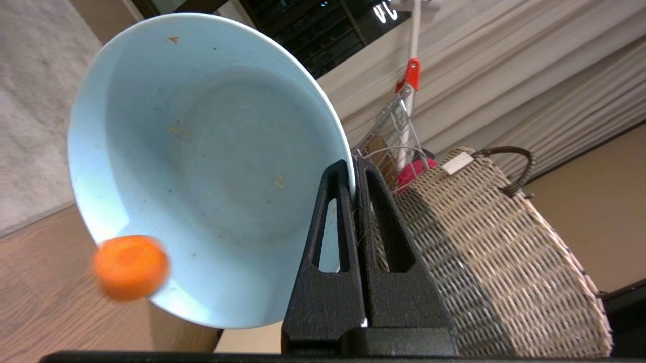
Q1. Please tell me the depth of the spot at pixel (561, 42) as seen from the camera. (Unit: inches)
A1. It's about 54.8 inches away.

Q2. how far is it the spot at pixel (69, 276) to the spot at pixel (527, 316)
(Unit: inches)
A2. It's about 35.8 inches.

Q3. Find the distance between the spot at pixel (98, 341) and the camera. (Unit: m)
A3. It's 0.695 metres away.

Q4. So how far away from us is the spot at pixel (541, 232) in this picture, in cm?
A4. Approximately 49.1 centimetres.

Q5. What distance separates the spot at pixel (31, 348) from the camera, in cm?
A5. 59.1 centimetres.

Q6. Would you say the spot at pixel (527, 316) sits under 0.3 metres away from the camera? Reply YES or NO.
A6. NO

